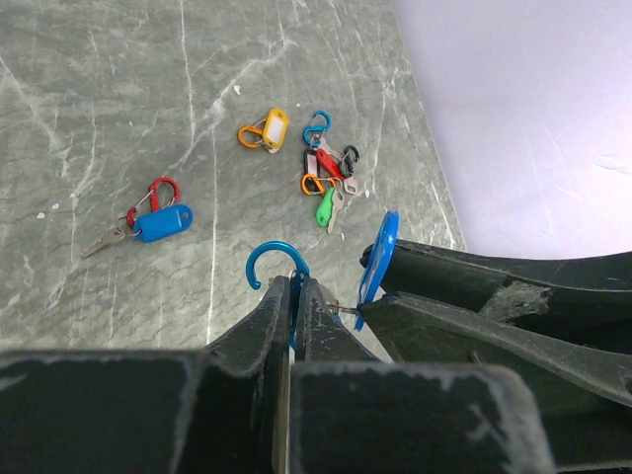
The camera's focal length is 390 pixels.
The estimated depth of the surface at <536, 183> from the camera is fifty-seven centimetres.
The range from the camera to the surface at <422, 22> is sixty-four centimetres.
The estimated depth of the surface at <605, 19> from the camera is forty-eight centimetres.
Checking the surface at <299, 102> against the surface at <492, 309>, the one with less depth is the surface at <492, 309>.
